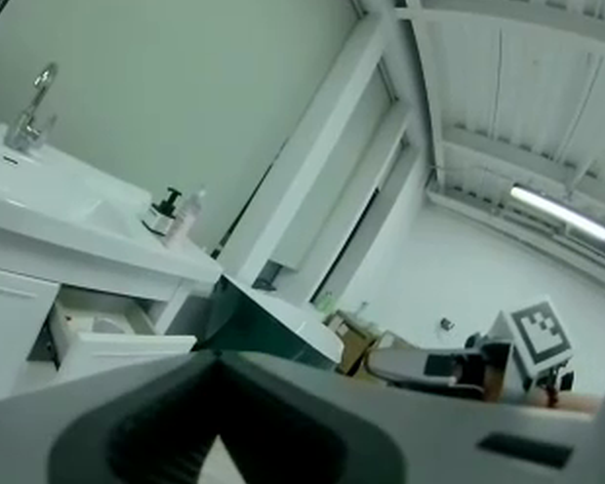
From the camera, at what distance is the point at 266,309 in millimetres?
1096

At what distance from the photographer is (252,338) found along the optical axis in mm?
1230

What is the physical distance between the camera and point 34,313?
41.5 centimetres

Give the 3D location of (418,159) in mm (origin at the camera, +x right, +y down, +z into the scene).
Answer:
(1395, -942, 3430)

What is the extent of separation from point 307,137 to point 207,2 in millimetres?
969

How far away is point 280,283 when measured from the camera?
8.836 feet

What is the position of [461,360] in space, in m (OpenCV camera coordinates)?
(0.145, 0.105, 0.257)

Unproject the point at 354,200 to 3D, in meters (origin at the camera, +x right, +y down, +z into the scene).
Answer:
(0.466, -0.368, 2.665)

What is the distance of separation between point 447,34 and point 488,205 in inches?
116.09

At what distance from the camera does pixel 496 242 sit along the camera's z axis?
13.881 ft

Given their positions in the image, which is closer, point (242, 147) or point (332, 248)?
point (242, 147)

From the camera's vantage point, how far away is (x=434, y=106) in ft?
8.983

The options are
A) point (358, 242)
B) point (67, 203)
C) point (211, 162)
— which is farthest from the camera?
point (358, 242)

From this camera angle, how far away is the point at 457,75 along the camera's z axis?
2.427 metres

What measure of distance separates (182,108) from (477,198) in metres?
4.597

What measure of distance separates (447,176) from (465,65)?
223.8 cm

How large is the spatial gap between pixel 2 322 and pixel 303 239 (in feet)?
7.296

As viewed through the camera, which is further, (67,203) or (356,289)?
(356,289)

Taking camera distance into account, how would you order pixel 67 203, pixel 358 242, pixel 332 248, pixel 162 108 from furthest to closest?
pixel 358 242 > pixel 332 248 > pixel 162 108 > pixel 67 203

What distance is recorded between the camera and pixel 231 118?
4.469 feet

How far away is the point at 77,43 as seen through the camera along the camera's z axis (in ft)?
2.148

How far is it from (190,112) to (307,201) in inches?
50.24
